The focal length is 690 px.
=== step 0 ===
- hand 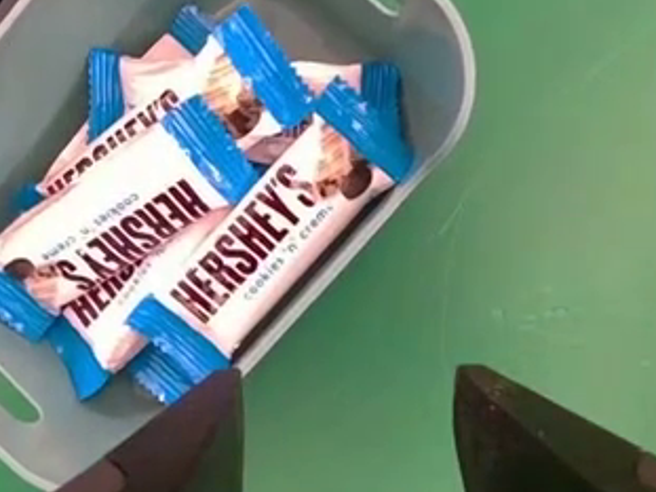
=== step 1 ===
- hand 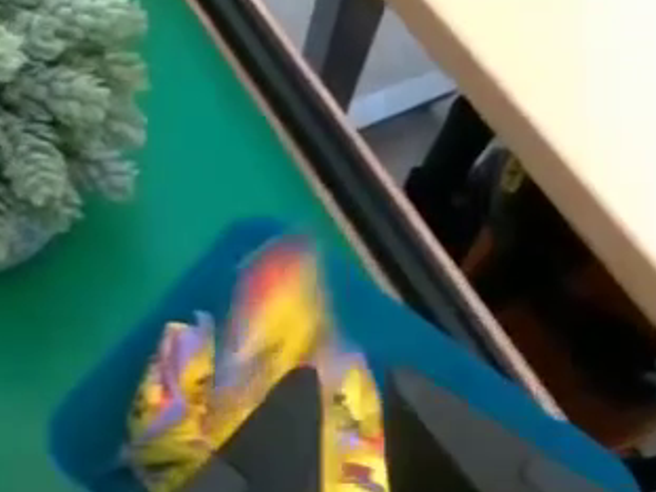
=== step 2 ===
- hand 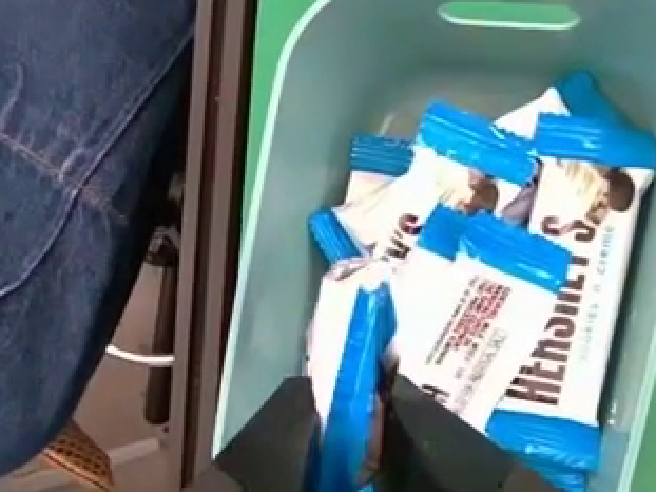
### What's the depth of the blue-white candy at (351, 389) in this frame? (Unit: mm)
~87 millimetres

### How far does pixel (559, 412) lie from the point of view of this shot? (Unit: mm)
~190 millimetres

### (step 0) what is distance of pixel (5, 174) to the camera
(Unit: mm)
~202 millimetres

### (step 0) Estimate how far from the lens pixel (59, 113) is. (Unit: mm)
~205 millimetres

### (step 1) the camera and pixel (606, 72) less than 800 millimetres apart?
yes

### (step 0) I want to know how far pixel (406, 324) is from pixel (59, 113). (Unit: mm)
~124 millimetres

